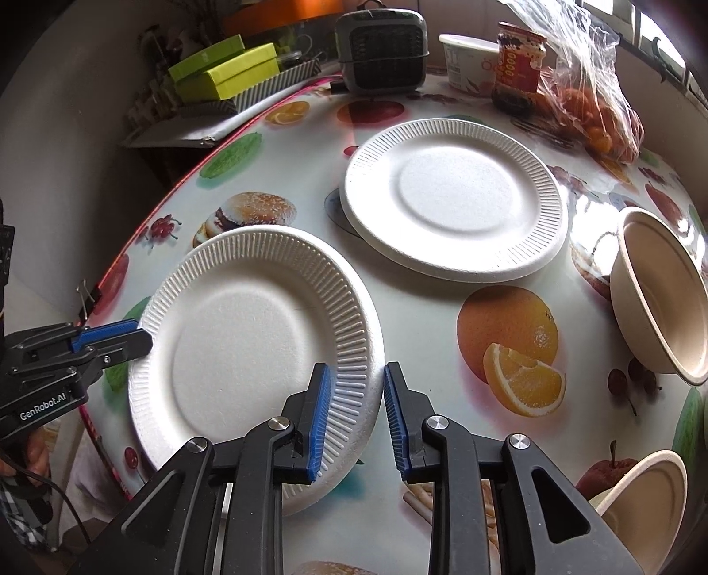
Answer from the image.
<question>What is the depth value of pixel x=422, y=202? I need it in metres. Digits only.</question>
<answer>0.184</answer>
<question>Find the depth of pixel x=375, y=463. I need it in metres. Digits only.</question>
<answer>0.116</answer>
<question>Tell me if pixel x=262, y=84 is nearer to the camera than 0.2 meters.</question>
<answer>No.</answer>
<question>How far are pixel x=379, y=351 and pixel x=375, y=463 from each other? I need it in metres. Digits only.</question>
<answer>0.057</answer>
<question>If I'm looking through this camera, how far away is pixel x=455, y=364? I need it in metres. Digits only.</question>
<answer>0.133</answer>
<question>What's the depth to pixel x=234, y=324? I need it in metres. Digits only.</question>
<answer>0.155</answer>
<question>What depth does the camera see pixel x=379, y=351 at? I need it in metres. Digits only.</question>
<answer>0.119</answer>
